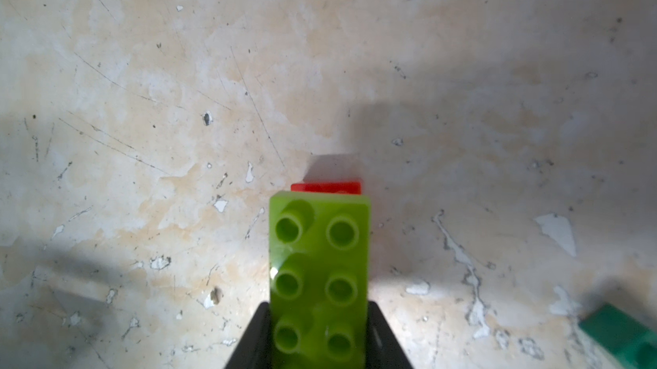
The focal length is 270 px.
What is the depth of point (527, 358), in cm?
11.5
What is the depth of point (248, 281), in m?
0.141
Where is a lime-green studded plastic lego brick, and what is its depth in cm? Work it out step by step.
Location: (318, 223)
Edges: (270, 298), (366, 301)
Size in pixels = √((366 - 270)² + (301 - 298)²) = 96 px
True size ≈ 2.8 cm
Depth = focal length · true size / size in pixels = 270 · 2.8 / 96 = 7.9 cm
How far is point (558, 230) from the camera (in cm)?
11.0
